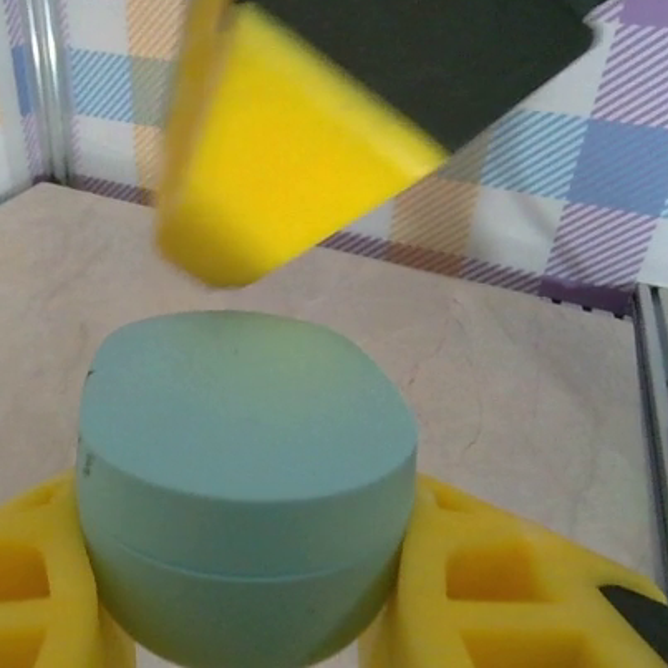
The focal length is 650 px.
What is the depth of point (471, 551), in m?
0.066
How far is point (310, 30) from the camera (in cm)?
8.2
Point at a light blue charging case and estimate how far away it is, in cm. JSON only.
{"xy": [246, 468], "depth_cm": 6.2}
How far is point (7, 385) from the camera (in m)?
0.515
